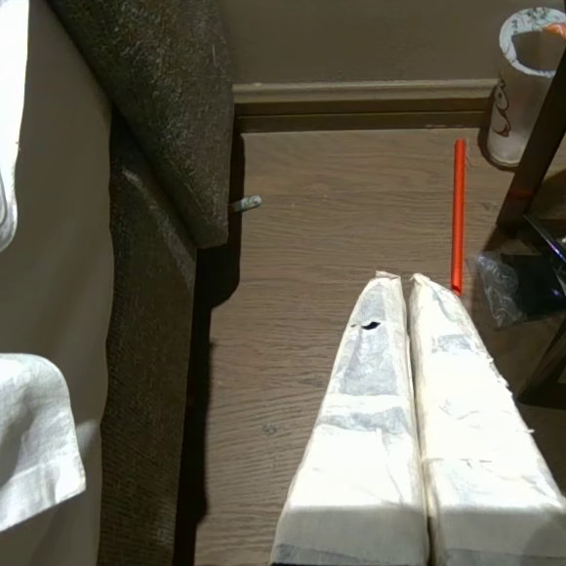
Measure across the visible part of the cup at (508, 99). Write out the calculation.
Physical size ≈ 19.8 cm
Endpoints: (486, 157), (545, 7)
Size in the image = √((545 - 486)² + (157 - 7)²) = 161 px
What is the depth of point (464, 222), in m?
0.82
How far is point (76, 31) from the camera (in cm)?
46.4
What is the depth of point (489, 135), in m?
0.83
